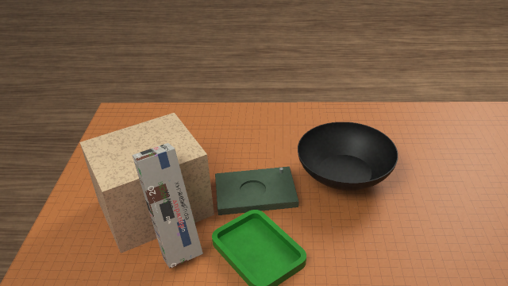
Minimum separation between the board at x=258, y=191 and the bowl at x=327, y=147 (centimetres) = 2.3 cm
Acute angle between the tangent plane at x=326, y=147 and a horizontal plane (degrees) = 41°
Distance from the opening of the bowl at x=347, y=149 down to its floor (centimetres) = 3.9 cm
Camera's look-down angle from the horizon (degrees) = 37°
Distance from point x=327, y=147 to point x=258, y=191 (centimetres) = 13.6 cm
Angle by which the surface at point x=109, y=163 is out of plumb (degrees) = 90°
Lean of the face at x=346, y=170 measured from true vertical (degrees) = 90°
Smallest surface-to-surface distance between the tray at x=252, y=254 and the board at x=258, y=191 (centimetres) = 0.8 cm
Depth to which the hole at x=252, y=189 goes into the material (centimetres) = 0.4 cm
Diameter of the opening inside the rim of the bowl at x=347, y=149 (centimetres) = 13.8 cm
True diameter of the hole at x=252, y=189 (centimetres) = 3.7 cm
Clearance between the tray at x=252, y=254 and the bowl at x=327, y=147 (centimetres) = 8.3 cm
